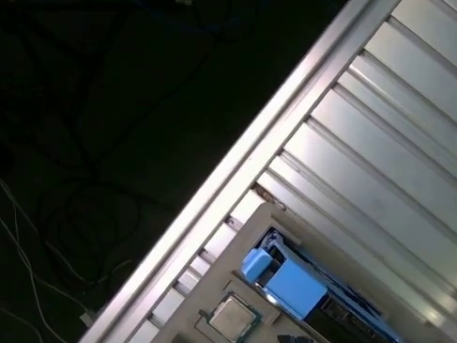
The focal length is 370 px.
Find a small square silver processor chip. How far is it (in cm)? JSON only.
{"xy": [231, 319], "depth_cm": 33.1}
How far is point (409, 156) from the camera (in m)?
0.34
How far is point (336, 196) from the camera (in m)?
0.35
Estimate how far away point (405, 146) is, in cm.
34.7
